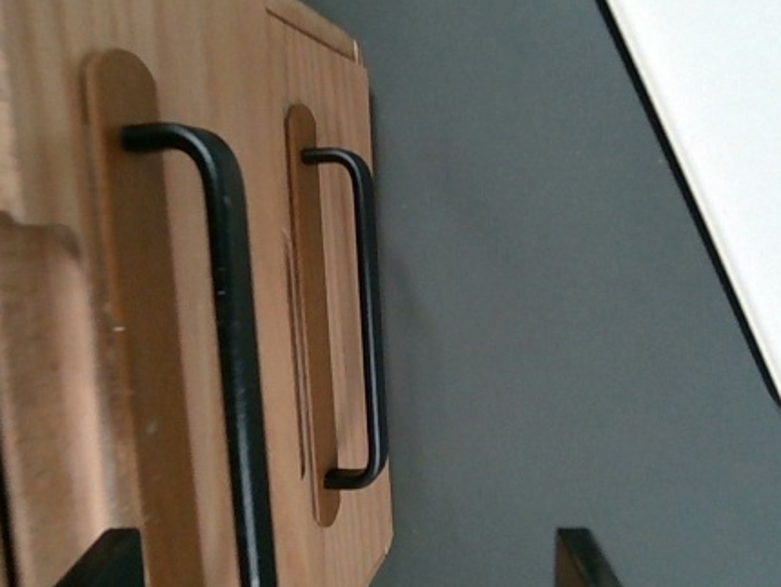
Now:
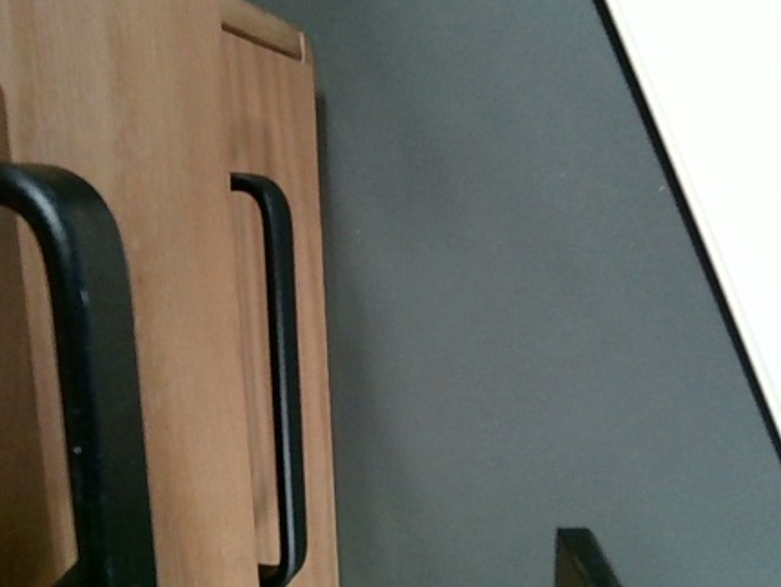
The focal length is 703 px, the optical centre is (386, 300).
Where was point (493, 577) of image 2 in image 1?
[527, 498]
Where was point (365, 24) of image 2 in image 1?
[408, 31]
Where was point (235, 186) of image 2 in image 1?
[327, 159]
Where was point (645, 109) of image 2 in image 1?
[645, 96]
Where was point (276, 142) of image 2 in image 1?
[344, 129]
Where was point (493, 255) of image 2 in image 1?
[520, 221]
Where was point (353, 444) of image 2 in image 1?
[402, 390]
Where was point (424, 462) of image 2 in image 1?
[465, 402]
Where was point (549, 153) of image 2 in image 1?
[566, 134]
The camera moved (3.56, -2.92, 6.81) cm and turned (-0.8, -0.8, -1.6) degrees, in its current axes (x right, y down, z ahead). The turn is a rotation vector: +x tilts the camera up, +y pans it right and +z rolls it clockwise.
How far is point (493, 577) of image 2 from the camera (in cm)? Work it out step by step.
In image 1: (527, 498)
Lens distortion: small
Corrected for the turn = (527, 498) rotated by (0.8, 0.8, 1.6) degrees = (531, 492)
Disparity in y = 492 - 577 = -85 px
Pixels from centre = 492 - 300 = 192 px
Depth = (focal length * move down - pixels from centre * move ahead) / disparity = (703 * (-2.92) - 192 * 6.81) / (-85) = (-2052.76 - 1307.52) / (-85) = -3360.28 / (-85) = 39.5 cm
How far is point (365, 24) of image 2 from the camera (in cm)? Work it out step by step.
In image 1: (408, 31)
Lens distortion: small
Corrected for the turn = (408, 31) rotated by (0.8, 0.8, 1.6) degrees = (426, 20)
Disparity in x = 426 - 365 = 61 px
Pixels from centre = 426 - 386 = 40 px
Depth = (focal length * move right - pixels from centre * move ahead) / disparity = (703 * 3.56 - 40 * 6.81) / 61 = (2502.68 - 272.4) / 61 = 2230.28 / 61 = 36.6 cm
